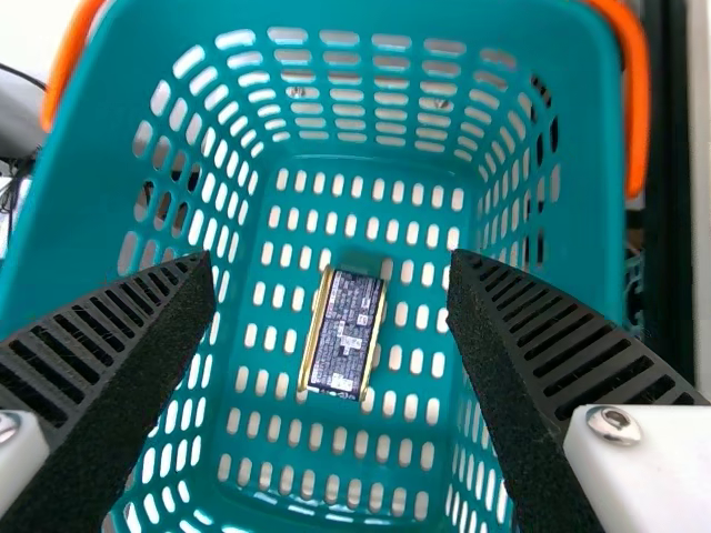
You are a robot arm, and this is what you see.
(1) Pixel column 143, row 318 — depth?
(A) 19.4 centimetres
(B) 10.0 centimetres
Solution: B
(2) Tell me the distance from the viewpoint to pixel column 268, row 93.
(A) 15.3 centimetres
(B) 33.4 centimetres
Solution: B
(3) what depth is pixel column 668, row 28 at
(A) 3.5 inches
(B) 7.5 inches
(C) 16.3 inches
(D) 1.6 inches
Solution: B
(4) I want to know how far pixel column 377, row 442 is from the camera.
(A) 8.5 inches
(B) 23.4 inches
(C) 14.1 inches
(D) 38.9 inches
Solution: C
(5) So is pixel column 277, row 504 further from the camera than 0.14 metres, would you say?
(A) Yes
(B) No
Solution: A
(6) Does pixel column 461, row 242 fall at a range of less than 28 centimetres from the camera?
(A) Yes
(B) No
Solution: B
